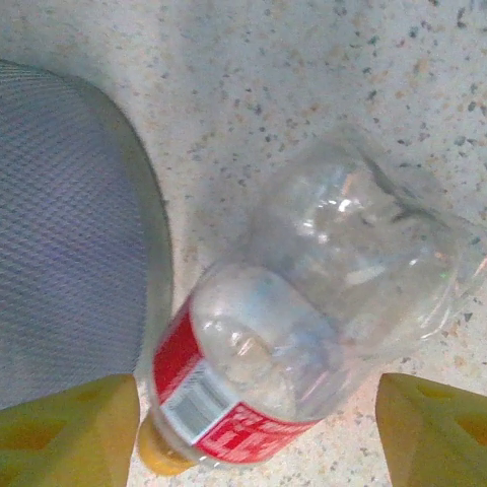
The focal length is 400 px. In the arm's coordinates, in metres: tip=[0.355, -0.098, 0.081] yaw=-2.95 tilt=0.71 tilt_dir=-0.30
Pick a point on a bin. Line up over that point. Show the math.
Bin: at (25, 224)
Where the gripper would land: (295, 368)
Error right in the picture ≈ -0.097 m
Error up in the picture ≈ 0.037 m
Picture right, in the arm's axes = (cos(yaw), sin(yaw)) = (cos(-2.95), sin(-2.95)) = (-0.982, -0.190)
Picture up, in the arm's axes = (-sin(yaw), cos(yaw)) = (0.190, -0.982)
Move = error right × picture right + error up × picture up = -0.097 × (-0.982, -0.190) + 0.037 × (0.190, -0.982) = (0.102, -0.018) m
Target = tip + move = (0.355, -0.098) + (0.102, -0.018) = (0.457, -0.116) m
Distance to move = √(0.102² + (-0.018)²) = 0.104 m
Lined up before moving (within 0.02 m)? 0.104 ≥ 0.02, so no
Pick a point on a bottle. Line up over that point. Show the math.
Bottle: at (331, 285)
Where the gripper would land: (295, 368)
Error right in the picture ≈ -0.005 m (measured parallel to the ground, though from here the point appears right of the landing spot)
Error up in the picture ≈ 0.016 m
Picture right, in the arm's axes = (cos(yaw), sin(yaw)) = (cos(-2.95), sin(-2.95)) = (-0.982, -0.190)
Picture up, in the arm's axes = (-sin(yaw), cos(yaw)) = (0.190, -0.982)
Move = error right × picture right + error up × picture up = -0.005 × (-0.982, -0.190) + 0.016 × (0.190, -0.982) = (0.008, -0.015) m
Target = tip + move = (0.355, -0.098) + (0.008, -0.015) = (0.363, -0.113) m
Distance to move = √(0.008² + (-0.015)²) = 0.017 m
Lined up before moving (within 0.02 m)? 0.017 < 0.02, so yes
